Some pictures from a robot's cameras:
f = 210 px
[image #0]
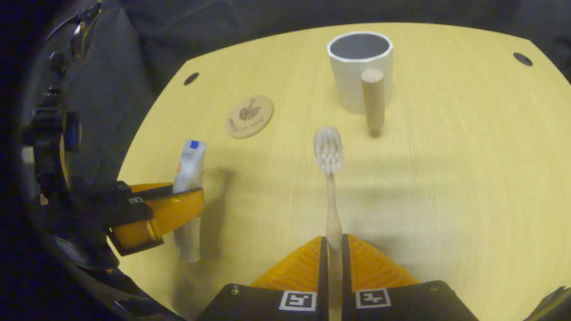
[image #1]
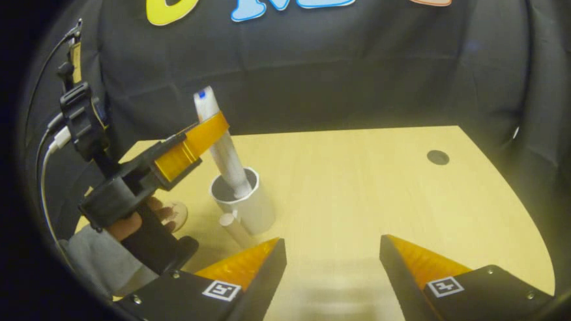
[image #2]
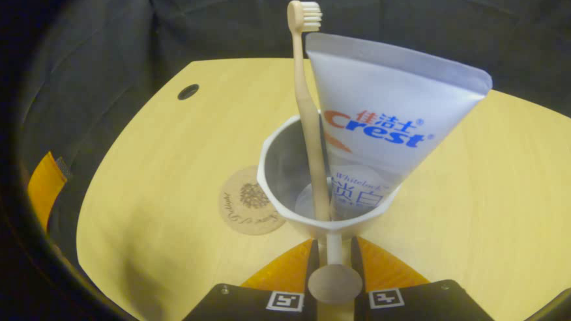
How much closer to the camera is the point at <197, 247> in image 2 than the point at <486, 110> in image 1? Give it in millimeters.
218mm
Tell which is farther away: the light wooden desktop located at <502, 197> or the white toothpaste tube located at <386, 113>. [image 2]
the light wooden desktop
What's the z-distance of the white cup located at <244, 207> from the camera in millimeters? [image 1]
297mm
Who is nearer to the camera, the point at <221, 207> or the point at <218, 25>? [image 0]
the point at <221, 207>
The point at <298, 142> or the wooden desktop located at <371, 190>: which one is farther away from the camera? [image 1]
the point at <298, 142>
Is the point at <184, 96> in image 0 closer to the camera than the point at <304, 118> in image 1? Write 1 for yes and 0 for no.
1
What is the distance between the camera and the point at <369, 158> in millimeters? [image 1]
453mm
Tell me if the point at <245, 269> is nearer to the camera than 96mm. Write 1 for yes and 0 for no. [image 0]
0
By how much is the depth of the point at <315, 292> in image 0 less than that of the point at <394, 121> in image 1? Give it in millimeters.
519mm
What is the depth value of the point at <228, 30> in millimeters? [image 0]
605mm
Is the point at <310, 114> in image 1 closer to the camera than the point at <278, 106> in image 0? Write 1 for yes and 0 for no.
0
